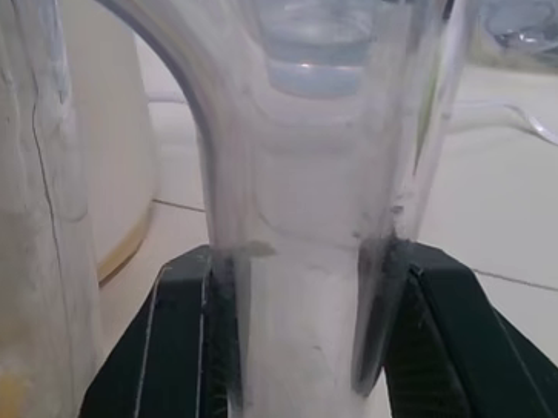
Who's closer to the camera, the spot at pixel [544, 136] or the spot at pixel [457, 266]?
spot at pixel [457, 266]
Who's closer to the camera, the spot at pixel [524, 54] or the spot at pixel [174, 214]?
spot at pixel [174, 214]
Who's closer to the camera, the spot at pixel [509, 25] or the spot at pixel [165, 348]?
spot at pixel [165, 348]
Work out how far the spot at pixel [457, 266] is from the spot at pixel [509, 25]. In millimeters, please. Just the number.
466
